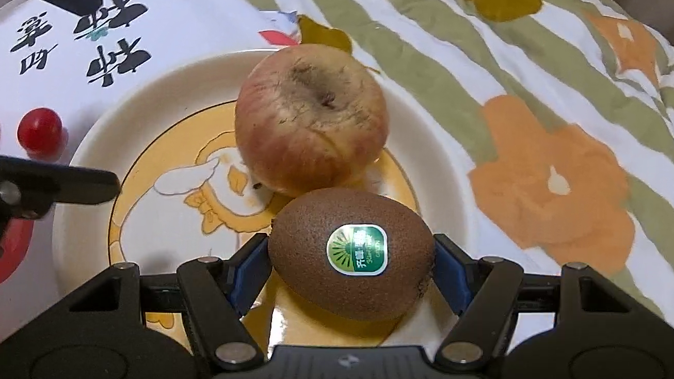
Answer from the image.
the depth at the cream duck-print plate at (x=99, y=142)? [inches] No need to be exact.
7 inches or so.

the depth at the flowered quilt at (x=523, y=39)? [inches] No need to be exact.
23 inches or so.

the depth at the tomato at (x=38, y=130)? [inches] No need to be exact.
7 inches or so.

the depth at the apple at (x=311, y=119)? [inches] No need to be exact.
6 inches or so.

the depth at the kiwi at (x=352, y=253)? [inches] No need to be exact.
5 inches or so.

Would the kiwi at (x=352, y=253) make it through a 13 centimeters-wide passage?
yes

